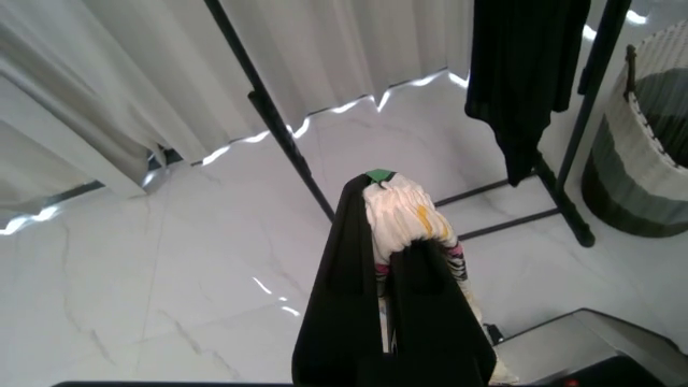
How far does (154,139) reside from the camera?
1.638 m

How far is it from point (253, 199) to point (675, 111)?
1515 millimetres

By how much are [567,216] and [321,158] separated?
0.962 meters

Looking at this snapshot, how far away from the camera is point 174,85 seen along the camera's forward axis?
1.428m

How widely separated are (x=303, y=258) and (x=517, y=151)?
82.2 cm

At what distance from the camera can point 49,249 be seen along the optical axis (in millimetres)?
1705

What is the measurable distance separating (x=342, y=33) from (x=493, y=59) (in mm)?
791

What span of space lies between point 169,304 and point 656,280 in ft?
5.313

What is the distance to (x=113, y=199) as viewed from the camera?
1.771 m

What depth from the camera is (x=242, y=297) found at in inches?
51.09

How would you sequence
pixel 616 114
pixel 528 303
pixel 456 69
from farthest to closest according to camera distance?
pixel 456 69, pixel 528 303, pixel 616 114

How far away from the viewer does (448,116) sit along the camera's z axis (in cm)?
151.1

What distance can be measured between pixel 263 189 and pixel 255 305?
517mm

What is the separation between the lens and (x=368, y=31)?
54.37 inches

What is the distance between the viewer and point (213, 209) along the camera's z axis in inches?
61.99

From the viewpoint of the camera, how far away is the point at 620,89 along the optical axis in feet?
2.702

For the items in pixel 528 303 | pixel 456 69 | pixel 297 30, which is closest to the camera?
pixel 528 303

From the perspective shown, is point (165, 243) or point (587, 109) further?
point (165, 243)

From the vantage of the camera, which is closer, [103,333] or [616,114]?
[616,114]

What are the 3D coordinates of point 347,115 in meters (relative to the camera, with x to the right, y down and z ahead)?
(0.027, -0.382, 1.672)

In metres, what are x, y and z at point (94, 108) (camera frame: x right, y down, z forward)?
(-1.041, -0.367, 1.448)

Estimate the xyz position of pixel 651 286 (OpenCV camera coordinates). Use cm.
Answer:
(86.6, 25.5, 96.9)
